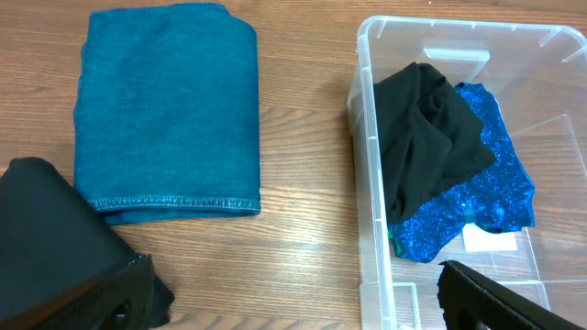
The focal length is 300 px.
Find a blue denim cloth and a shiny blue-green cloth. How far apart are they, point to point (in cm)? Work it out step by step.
Blue denim cloth: at (166, 115), depth ≈ 35.9 cm
Shiny blue-green cloth: at (488, 202), depth ≈ 36.5 cm
Difference in the image plane ≈ 40.8 cm
Depth difference = 36.5 − 35.9 = 0.6 cm
Straight-line distance = √(difference in the image plane² + depth difference²) = √(40.8² + 0.6²) = 40.8 cm
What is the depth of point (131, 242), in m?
0.368
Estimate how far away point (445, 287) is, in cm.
9.2
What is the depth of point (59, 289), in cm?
30.6
